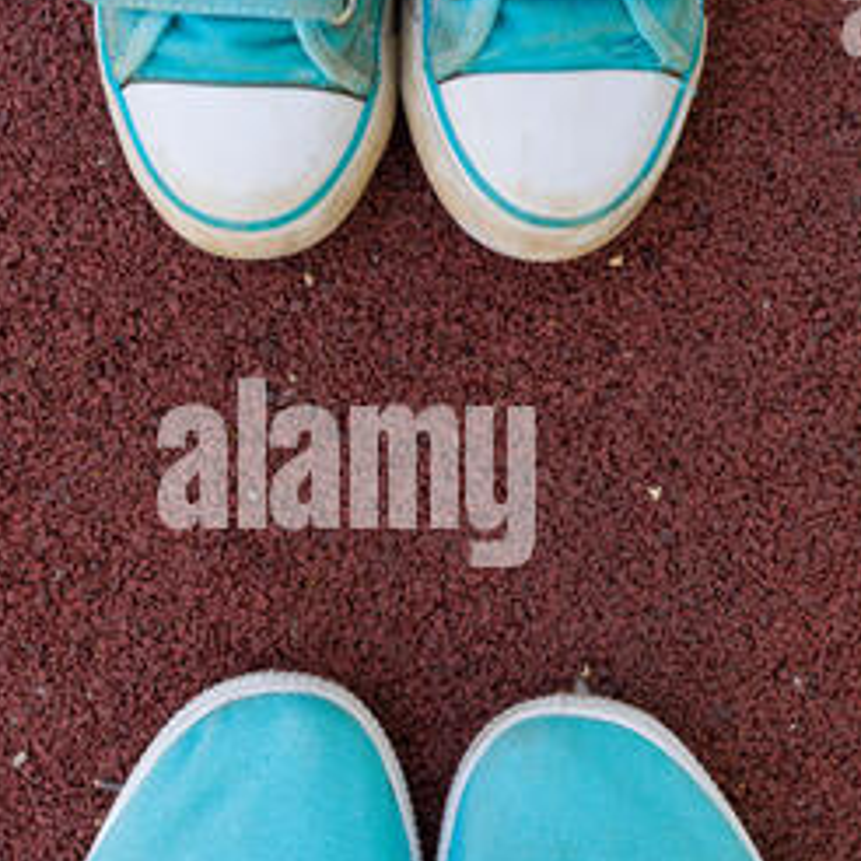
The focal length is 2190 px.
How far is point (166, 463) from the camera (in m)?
0.570
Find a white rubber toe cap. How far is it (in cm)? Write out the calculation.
Location: (243, 145)
Endpoints: (138, 138), (344, 152)
Apparent size = sqrt((344 - 138)^2 + (152 - 138)^2) = 206 px
True size: about 5.0 cm
Depth = focal length * true size / apparent size = 2190 * 5.0 / 206 = 53.2 cm
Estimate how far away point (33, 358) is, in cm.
57.2
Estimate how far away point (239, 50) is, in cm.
53.0
